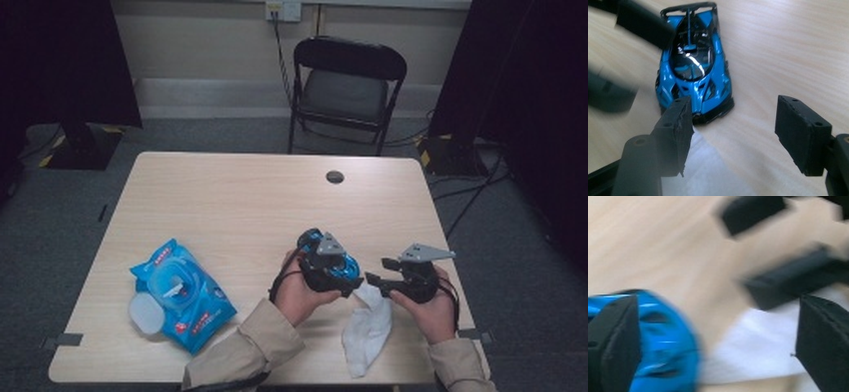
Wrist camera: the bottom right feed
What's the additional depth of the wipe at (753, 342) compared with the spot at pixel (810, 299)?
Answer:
8.1cm
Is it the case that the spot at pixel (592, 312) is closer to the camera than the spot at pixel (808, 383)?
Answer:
yep
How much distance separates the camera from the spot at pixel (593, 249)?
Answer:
19.5cm
